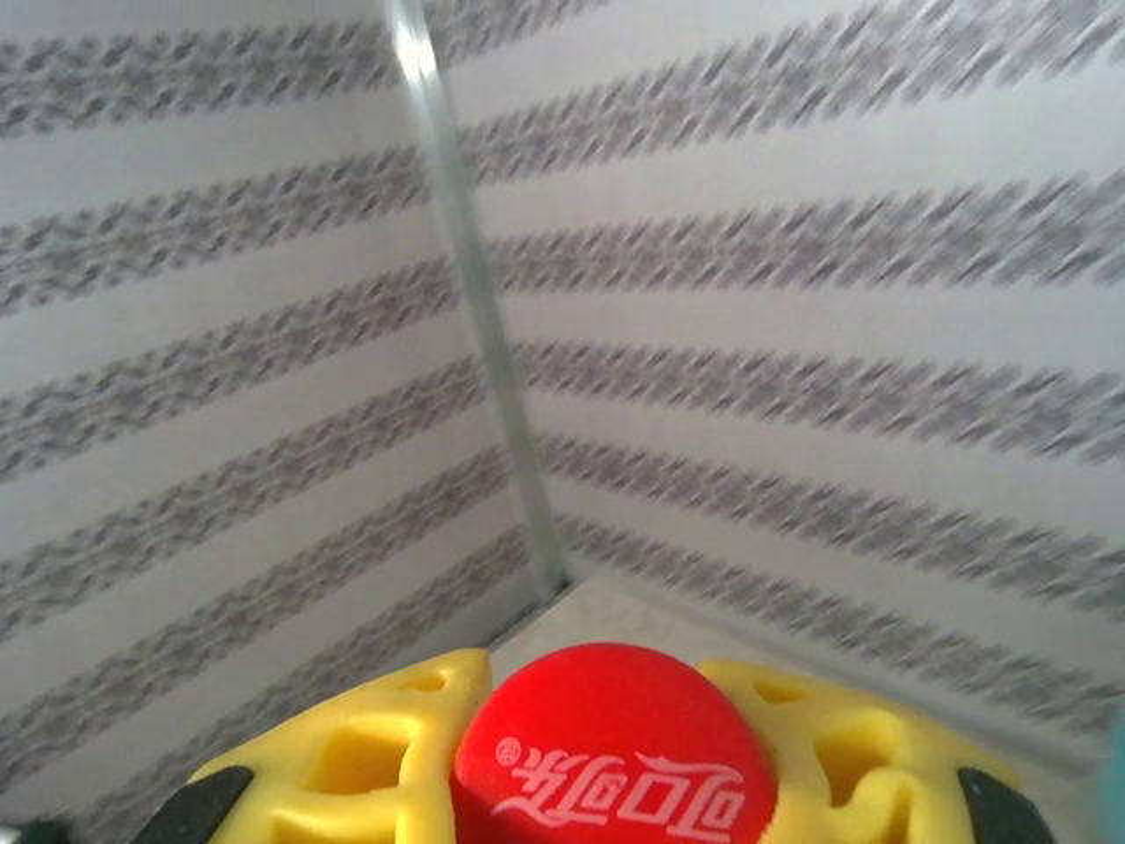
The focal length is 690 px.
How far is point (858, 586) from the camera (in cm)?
70.0
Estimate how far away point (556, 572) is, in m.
1.07
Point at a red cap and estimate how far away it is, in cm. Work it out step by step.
Location: (607, 742)
Endpoints: (461, 743), (758, 743)
Size in the image = 758 - 461 = 297 px
True size ≈ 3.0 cm
Depth = focal length * true size / size in the image = 690 * 3.0 / 297 = 7.0 cm
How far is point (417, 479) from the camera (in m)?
0.90
